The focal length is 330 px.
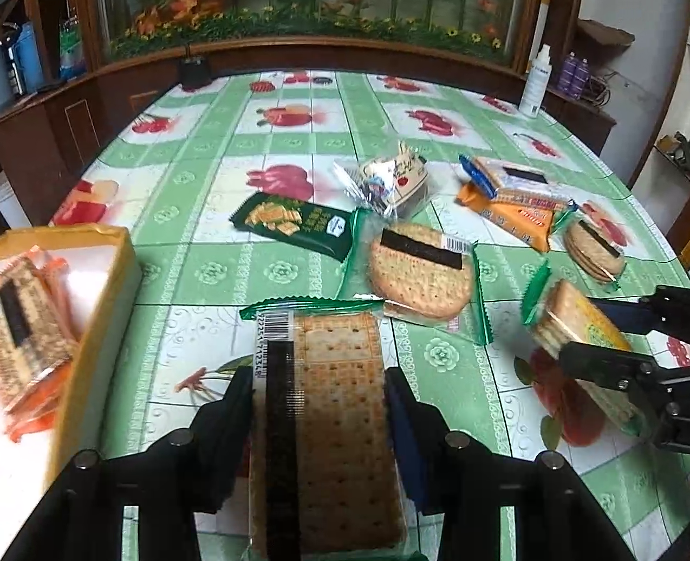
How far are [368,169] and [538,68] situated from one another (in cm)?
56.3

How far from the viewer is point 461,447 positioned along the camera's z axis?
0.074 m

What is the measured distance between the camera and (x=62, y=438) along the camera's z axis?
8.7 cm

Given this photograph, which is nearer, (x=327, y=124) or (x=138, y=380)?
(x=138, y=380)

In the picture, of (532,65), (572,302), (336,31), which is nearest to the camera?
(572,302)

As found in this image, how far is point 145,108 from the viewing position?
0.399 metres

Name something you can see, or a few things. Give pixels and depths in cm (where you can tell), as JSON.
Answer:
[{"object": "clear bag", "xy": [392, 181]}, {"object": "dark green pack", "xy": [294, 225], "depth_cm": 23.8}, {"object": "round-cracker pack", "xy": [422, 271], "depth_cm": 20.5}, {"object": "yellow-rimmed box", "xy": [116, 282], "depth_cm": 15.5}, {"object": "green fruit-print tablecloth", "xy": [191, 271], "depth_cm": 21.2}]

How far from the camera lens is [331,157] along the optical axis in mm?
326

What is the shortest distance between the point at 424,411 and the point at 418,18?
4.716ft

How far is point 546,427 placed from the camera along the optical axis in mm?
161

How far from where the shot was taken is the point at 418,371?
0.181 metres

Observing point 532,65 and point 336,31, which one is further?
point 336,31

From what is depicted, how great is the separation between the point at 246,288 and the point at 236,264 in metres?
0.023

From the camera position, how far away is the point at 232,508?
0.121 meters

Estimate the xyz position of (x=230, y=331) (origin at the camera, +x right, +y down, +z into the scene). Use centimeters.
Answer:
(-6.7, 3.0, 18.5)

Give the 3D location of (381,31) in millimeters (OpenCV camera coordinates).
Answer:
(159, -948, 1008)

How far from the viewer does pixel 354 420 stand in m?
0.099

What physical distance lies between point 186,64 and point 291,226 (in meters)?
0.468
